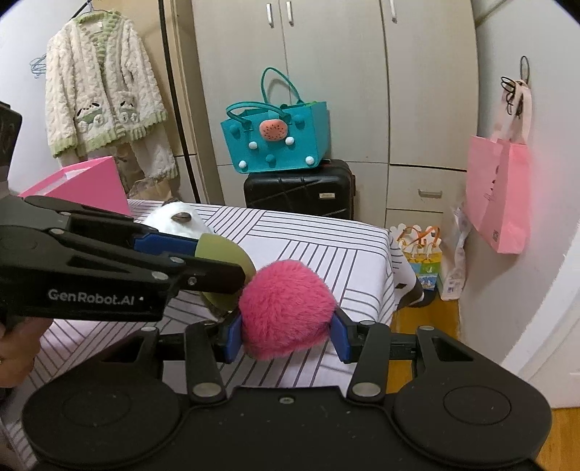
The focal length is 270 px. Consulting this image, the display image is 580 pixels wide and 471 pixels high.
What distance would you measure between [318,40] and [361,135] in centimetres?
37.4

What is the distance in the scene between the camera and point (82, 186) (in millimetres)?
264

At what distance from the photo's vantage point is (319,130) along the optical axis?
757 millimetres

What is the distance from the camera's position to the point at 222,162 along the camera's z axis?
3.420 ft

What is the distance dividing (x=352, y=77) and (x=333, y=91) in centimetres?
8.5

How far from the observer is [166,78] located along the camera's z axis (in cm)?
94.3

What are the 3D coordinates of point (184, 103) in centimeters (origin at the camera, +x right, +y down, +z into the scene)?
(-45.9, -66.6, 103.0)

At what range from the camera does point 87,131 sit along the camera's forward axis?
743mm

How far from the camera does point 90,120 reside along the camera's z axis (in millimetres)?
729

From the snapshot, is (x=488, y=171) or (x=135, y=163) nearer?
(x=488, y=171)

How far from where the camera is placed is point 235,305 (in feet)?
0.509

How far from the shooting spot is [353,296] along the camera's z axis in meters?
0.206

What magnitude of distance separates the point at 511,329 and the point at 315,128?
75.3cm

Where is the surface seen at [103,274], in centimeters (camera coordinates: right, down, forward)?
(-6.1, 0.8, 7.6)

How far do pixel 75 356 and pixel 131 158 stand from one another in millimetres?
1348

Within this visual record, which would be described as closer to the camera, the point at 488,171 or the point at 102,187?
the point at 102,187

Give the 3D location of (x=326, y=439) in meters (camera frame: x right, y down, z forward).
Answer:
(0.008, 0.037, 0.044)

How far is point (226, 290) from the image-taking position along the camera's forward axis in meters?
0.148

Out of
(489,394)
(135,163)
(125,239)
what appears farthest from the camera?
(135,163)

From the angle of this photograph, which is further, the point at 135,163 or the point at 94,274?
the point at 135,163

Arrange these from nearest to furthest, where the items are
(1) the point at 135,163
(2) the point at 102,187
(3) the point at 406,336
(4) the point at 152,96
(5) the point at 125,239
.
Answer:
1. (3) the point at 406,336
2. (5) the point at 125,239
3. (2) the point at 102,187
4. (4) the point at 152,96
5. (1) the point at 135,163

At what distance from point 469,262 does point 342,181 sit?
0.573 m

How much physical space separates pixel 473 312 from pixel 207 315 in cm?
90.9
